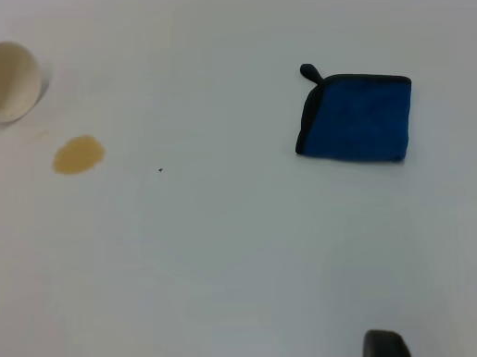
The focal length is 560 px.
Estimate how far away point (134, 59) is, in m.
0.693
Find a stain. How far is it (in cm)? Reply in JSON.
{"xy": [82, 151], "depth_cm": 62.0}
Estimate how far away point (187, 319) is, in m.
0.507
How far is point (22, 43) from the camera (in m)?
0.721
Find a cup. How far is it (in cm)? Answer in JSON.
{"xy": [6, 67], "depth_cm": 64.9}
